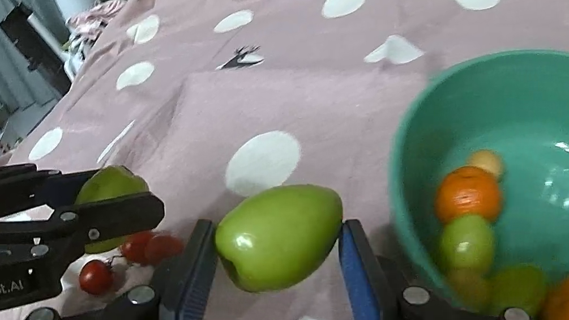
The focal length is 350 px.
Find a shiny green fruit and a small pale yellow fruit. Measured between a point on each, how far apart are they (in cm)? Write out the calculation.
Shiny green fruit: pixel (281, 233), depth ~ 10.1 cm
Small pale yellow fruit: pixel (482, 158), depth ~ 20.9 cm
Gap across the image ~ 13.8 cm
Depth gap = 20.9 - 10.1 = 10.8 cm
Total distance = sqrt(gap across the image**2 + depth gap**2) = sqrt(13.8**2 + 10.8**2) = 17.5 cm
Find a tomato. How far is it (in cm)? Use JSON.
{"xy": [95, 279], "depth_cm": 22.7}
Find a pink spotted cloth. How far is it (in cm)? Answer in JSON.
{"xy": [328, 5], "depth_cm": 49.6}
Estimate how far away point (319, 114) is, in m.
0.308
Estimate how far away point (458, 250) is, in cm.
15.2
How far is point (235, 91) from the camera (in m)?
0.363
